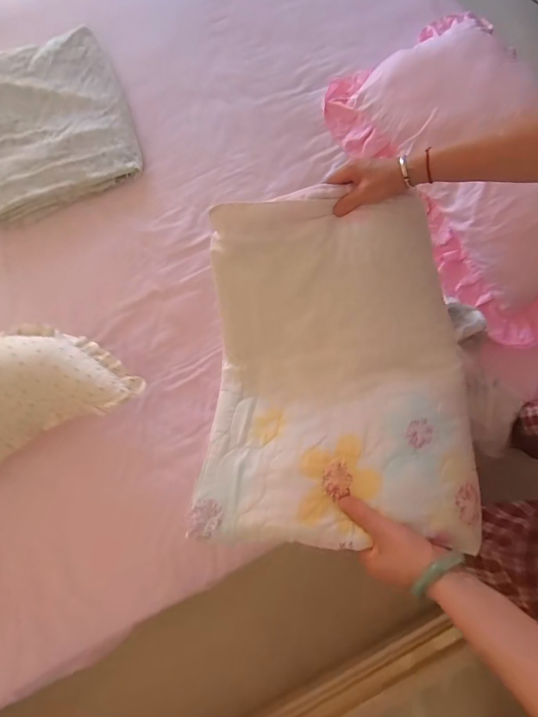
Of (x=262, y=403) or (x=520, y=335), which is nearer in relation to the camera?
(x=262, y=403)

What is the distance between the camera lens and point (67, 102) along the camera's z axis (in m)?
0.977

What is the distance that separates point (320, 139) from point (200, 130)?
12.34 inches

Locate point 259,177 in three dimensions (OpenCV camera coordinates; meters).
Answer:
(-0.022, -0.450, 0.937)

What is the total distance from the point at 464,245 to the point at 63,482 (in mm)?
932

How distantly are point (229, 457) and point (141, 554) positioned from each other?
0.401 m

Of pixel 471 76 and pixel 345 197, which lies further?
pixel 471 76

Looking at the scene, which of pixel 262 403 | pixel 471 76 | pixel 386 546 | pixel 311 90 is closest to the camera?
pixel 386 546

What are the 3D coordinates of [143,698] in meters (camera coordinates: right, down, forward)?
(-0.337, 0.911, 1.460)

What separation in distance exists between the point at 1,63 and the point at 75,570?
1173mm

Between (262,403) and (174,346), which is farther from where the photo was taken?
(174,346)

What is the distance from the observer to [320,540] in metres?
0.526

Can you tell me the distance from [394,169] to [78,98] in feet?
3.020

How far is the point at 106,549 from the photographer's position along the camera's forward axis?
878 mm

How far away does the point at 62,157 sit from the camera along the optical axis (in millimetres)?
944

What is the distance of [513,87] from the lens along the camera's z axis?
0.760 m

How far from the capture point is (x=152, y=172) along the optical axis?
0.973 meters

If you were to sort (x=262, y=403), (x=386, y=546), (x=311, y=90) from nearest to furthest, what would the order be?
(x=386, y=546)
(x=262, y=403)
(x=311, y=90)

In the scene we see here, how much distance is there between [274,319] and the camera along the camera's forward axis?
58.8 centimetres

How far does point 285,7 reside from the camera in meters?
0.948

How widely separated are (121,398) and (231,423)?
0.948 ft

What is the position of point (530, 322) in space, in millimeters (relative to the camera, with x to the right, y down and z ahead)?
(543, -83, 806)

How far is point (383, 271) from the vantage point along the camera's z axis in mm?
533
